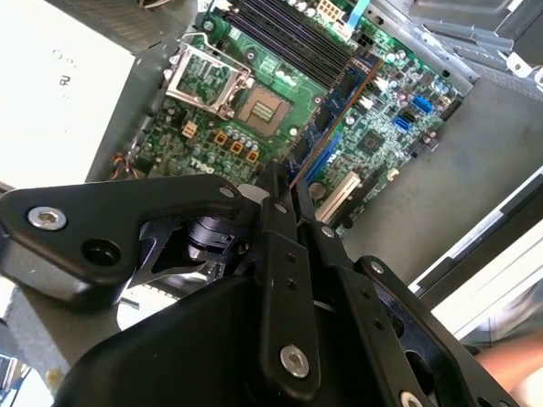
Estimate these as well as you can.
- foreground pick, the point at column 514, row 19 vs the point at column 525, row 159: The point at column 514, row 19.
- foreground pick, the point at column 530, row 364 vs the point at column 371, row 7: The point at column 371, row 7.
- foreground pick, the point at column 71, row 354 vs the point at column 250, row 48: The point at column 71, row 354.
- the point at column 521, row 68 camera range: 8 inches.
